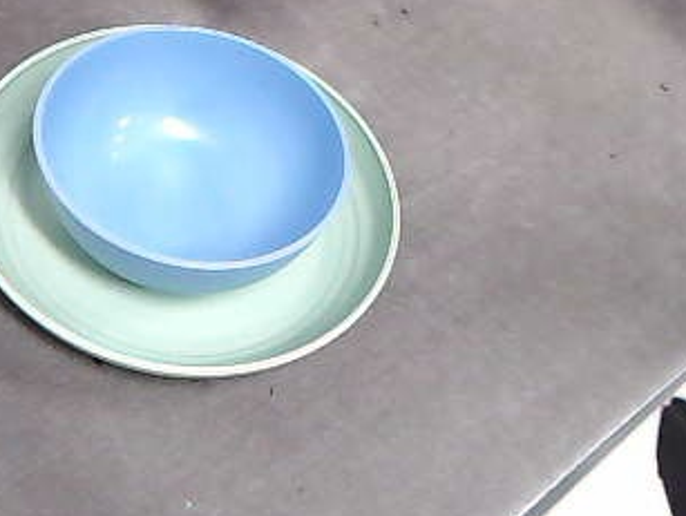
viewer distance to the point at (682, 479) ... 4.6 inches
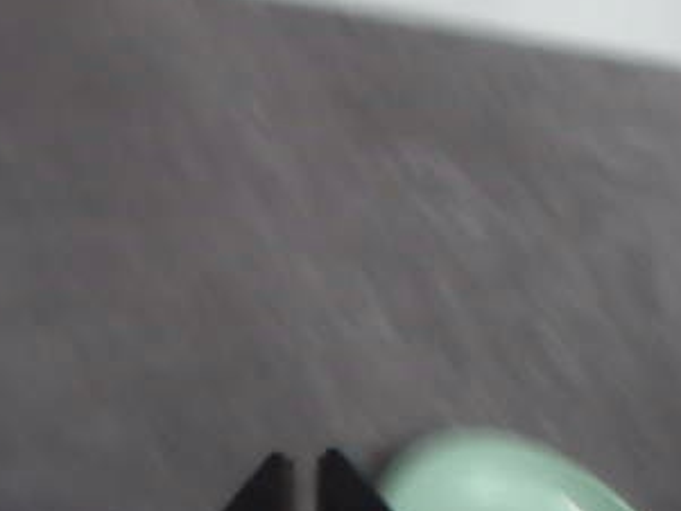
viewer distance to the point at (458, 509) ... 21.0 inches
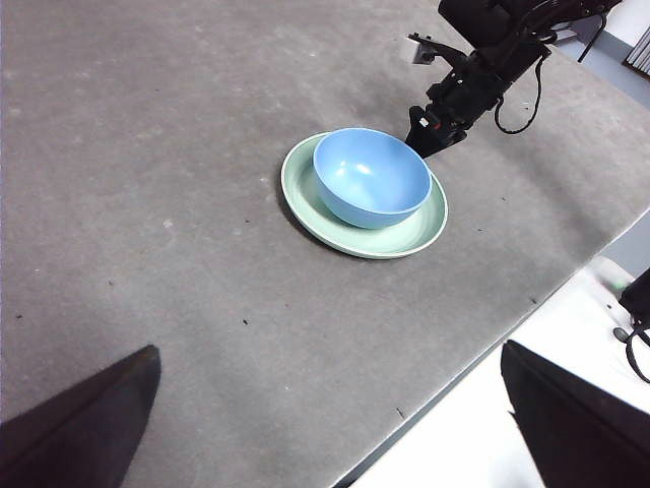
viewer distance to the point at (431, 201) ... 22.5 inches
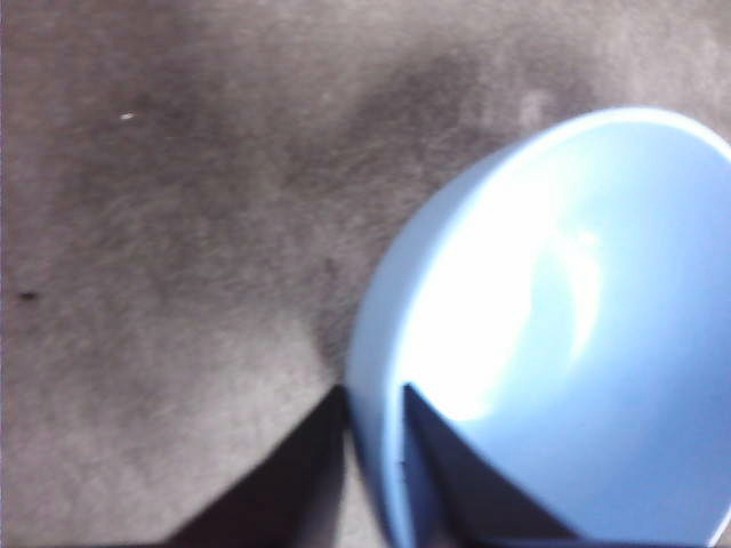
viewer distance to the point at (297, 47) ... 5.3 inches
